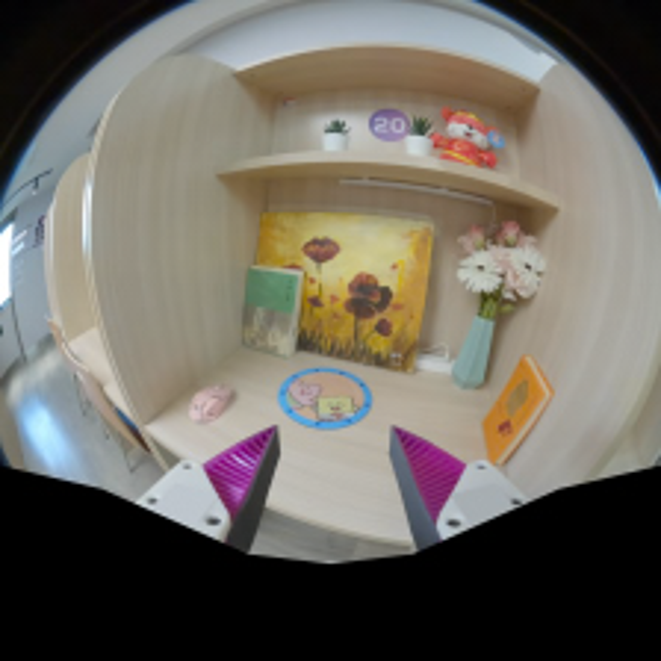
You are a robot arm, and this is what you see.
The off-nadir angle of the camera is 64°.
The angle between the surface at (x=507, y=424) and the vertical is 7°.
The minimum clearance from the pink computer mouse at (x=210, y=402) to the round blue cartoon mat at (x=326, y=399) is 103 millimetres.
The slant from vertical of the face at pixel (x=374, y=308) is 12°.
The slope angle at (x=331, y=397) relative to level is 0°.
